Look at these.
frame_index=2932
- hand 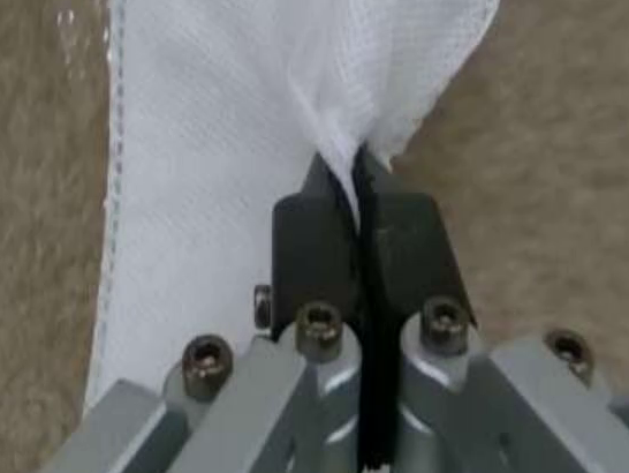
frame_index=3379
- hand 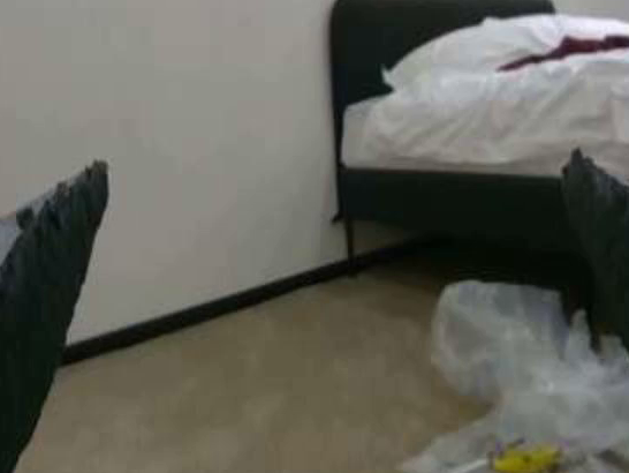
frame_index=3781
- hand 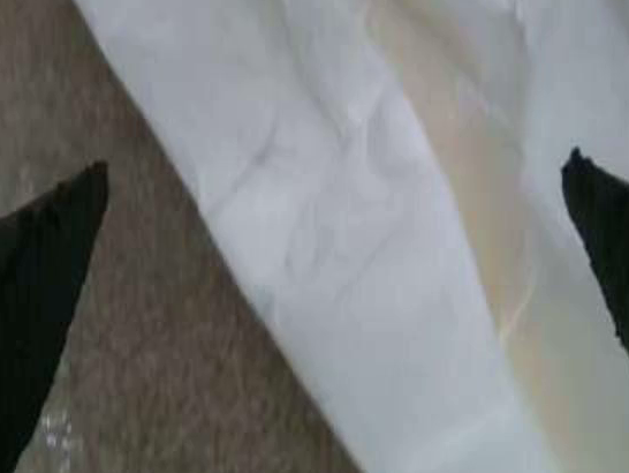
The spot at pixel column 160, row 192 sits 160 mm from the camera.
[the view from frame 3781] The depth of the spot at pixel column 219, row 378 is 148 mm.
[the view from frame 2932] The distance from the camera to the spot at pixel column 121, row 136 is 163 mm.
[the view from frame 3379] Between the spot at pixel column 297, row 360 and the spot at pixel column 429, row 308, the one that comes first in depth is the spot at pixel column 297, row 360.
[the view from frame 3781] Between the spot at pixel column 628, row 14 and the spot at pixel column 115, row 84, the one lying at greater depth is the spot at pixel column 628, row 14.
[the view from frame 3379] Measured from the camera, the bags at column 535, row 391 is 1050 mm away.
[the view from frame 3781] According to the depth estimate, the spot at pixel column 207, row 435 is 143 mm from the camera.
